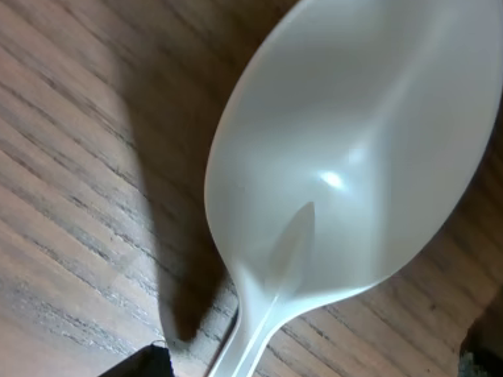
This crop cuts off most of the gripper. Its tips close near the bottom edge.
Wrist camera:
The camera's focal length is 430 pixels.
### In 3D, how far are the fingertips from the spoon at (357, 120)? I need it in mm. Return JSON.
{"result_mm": 57}

